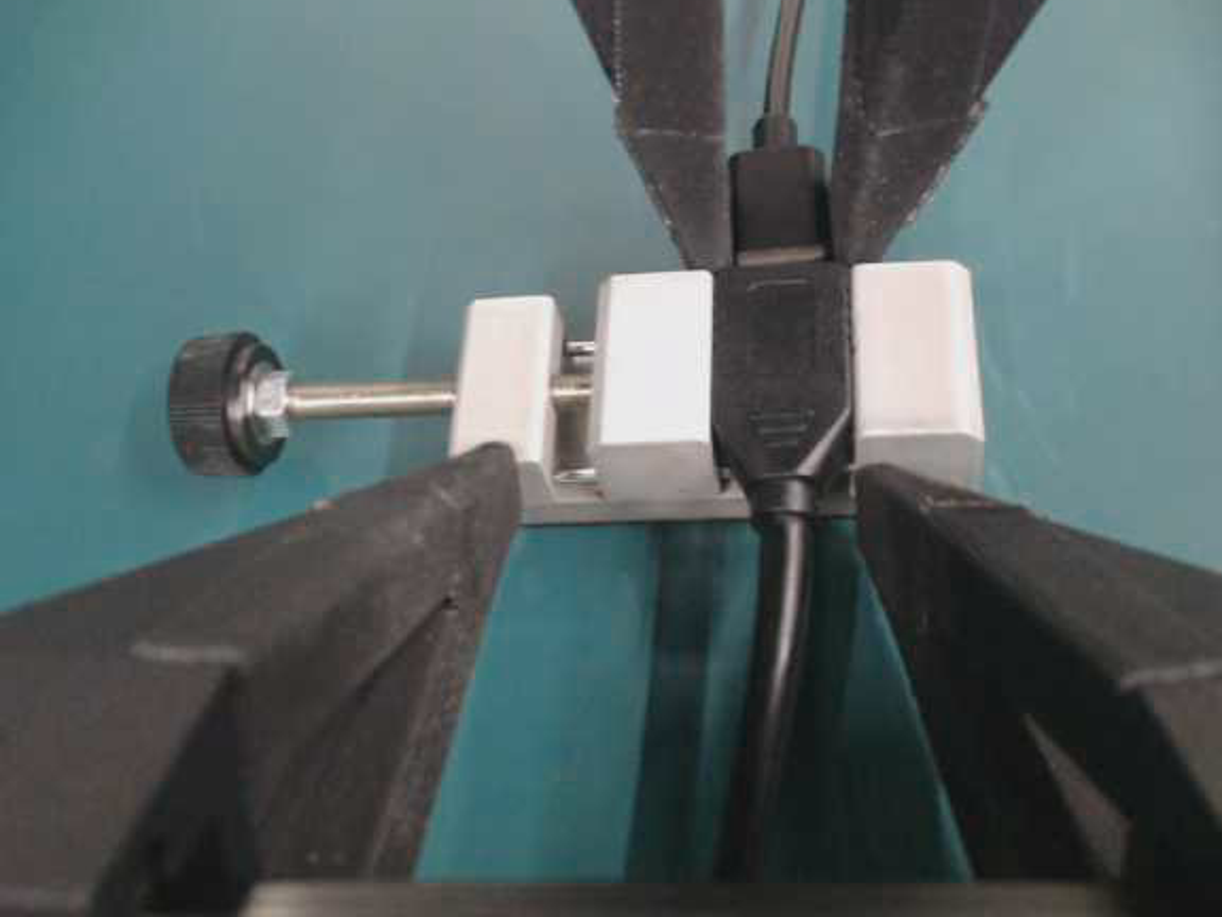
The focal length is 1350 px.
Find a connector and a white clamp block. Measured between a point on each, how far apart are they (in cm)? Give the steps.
Connector: at (781, 353), depth ≈ 16.4 cm
White clamp block: at (915, 366), depth ≈ 16.1 cm
Offset across the image ≈ 1.6 cm
Depth offset = 16.4 − 16.1 = 0.3 cm
Distance = √(offset across the image² + depth offset²) = √(1.6² + 0.3²) = 1.6 cm
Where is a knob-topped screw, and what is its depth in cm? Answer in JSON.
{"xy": [223, 404], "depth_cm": 16.8}
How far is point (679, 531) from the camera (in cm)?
17.9
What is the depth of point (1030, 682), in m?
0.111
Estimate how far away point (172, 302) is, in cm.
20.7
